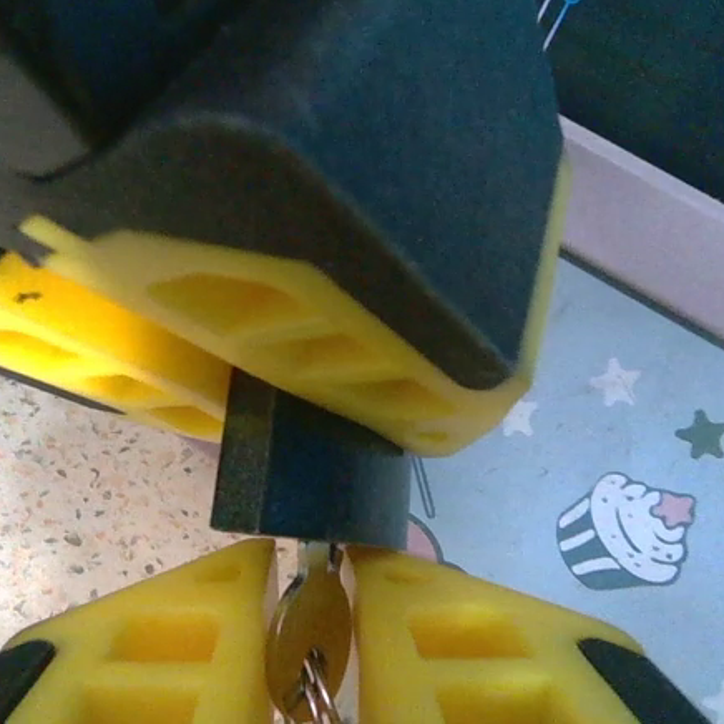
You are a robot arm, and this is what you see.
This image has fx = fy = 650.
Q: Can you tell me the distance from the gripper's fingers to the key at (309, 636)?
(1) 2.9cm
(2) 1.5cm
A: 2
